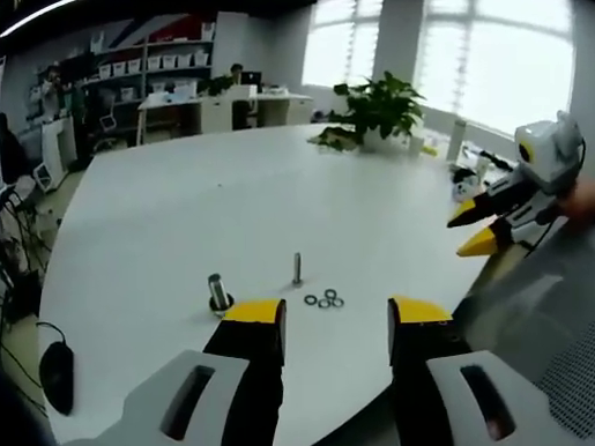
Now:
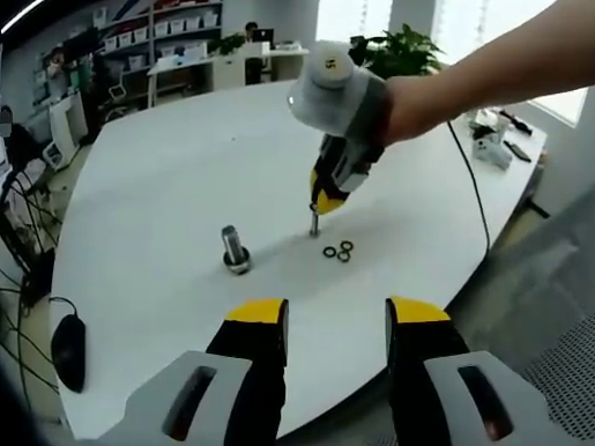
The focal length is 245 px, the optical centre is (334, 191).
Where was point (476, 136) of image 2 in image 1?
[456, 180]
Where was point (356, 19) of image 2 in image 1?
[341, 63]
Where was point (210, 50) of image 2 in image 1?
[200, 89]
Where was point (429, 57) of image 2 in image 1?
[410, 103]
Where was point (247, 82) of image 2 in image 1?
[234, 126]
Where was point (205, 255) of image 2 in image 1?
[190, 300]
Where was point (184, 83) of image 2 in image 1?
[172, 121]
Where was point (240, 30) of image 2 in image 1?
[228, 71]
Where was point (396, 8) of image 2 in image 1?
[380, 53]
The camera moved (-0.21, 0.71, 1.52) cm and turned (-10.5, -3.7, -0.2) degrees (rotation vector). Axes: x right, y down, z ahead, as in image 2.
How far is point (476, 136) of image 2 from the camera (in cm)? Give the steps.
Same point in image 1: (456, 180)
Lens distortion: too large to triangulate
Estimated depth ≈ 75.2 cm
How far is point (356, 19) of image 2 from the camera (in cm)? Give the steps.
Same point in image 1: (341, 63)
Lens distortion: too large to triangulate
Estimated depth ≈ 286.3 cm
